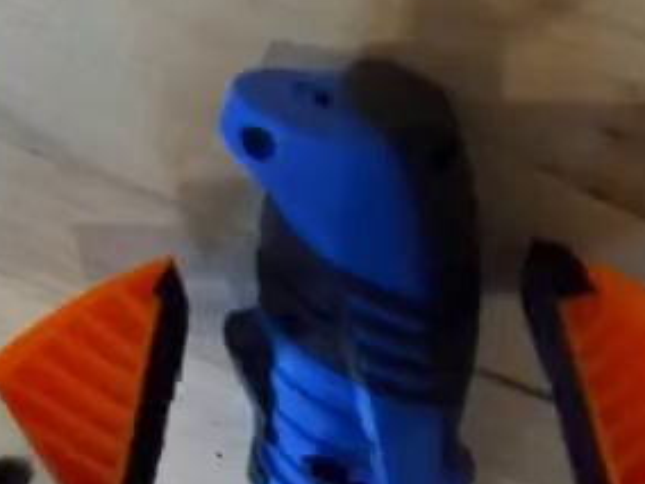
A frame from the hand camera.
- How much is the distance from point <498, 98> to point <287, 146> in centimeters?
= 4.8
- What distance separates point <203, 80> from the camera in centimeters?
= 18.7
- In this picture, how far from the camera is point <398, 319> in centimeters?
= 18.5
- In this picture, how far from the camera is point <280, 167> in centimeters?
= 18.5
- Measure point <203, 80> to point <398, 319>, straight line. In centimeters, please.
= 6.9
- What is the depth value of point <189, 285> in centimeters?
= 21.6
- Camera distance of point <110, 71> in centimeters?
= 18.8
